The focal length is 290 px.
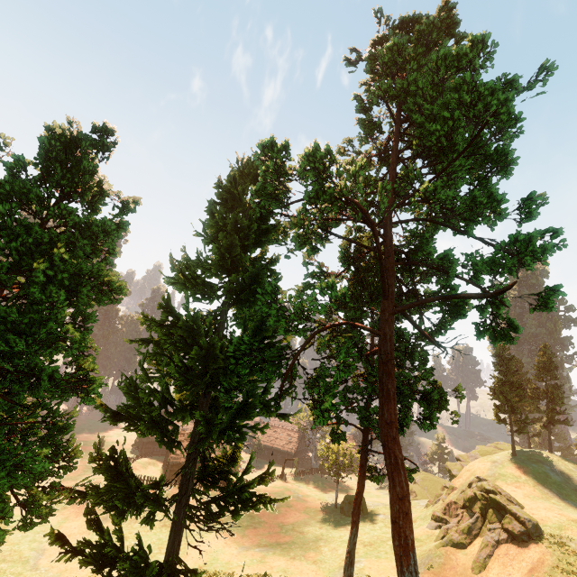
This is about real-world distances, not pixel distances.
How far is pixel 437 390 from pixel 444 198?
500 inches

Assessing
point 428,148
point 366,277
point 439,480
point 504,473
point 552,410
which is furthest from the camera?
point 439,480

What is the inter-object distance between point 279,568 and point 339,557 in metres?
6.62

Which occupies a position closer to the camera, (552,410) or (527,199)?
(527,199)

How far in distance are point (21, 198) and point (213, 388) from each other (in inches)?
436

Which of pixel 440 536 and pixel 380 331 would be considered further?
pixel 440 536

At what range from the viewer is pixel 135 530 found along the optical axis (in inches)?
1330

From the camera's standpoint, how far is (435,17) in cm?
1873

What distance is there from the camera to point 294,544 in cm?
3438

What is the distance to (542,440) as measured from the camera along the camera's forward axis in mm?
65000

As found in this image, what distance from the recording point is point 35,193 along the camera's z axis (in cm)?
924

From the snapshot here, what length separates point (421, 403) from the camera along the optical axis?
18656 millimetres

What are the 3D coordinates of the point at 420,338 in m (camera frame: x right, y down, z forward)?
(10.03, 3.80, 21.91)

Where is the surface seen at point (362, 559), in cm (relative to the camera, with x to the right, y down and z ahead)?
(780, 2841, 3025)

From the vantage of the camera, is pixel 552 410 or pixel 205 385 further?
pixel 552 410

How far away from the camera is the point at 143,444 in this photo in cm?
6250

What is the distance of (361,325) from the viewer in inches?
546

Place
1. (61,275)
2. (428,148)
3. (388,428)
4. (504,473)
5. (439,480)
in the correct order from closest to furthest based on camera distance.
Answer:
(61,275) < (388,428) < (428,148) < (504,473) < (439,480)

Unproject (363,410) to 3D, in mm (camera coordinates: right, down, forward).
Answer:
(4831, 7840, 18516)

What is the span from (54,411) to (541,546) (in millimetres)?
36711

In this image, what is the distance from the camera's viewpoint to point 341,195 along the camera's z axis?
15.5 meters

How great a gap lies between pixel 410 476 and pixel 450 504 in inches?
764

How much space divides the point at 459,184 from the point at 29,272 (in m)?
17.3
